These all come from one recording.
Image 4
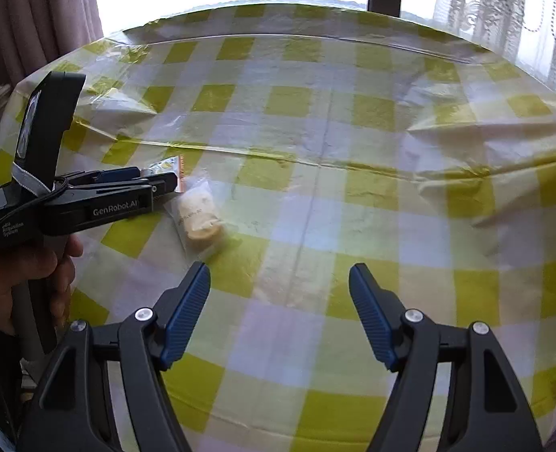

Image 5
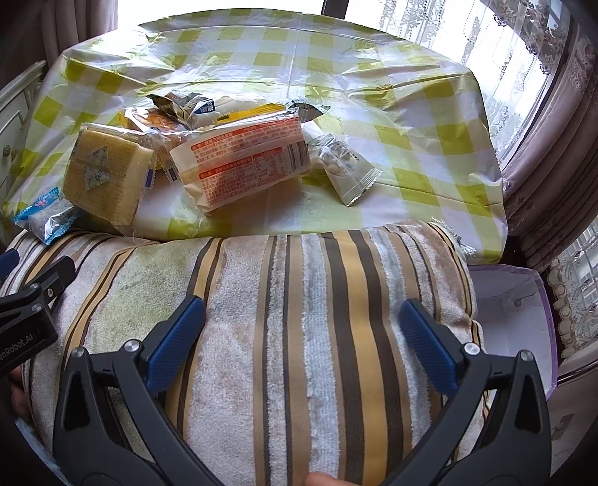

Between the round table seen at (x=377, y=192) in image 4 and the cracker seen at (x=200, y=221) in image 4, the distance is 167 millimeters.
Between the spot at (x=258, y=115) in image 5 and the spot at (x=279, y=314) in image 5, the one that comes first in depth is the spot at (x=279, y=314) in image 5.
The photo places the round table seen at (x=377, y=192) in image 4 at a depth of 229 millimeters.
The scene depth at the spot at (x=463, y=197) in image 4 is 199 millimeters.
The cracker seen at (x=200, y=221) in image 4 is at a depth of 196 millimeters.
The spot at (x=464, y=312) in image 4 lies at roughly 154 millimeters from the camera.
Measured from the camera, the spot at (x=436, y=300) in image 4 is 165 millimeters away.
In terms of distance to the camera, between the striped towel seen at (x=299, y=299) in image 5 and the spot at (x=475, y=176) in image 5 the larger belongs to the spot at (x=475, y=176) in image 5.
